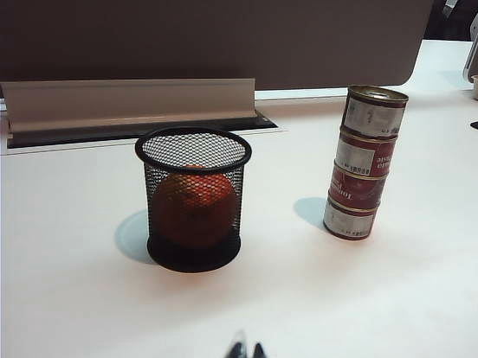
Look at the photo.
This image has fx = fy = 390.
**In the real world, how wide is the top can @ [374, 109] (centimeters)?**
Roughly 4.9 centimeters.

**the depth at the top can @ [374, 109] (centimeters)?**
The camera is 33.3 centimeters from the top can @ [374, 109].

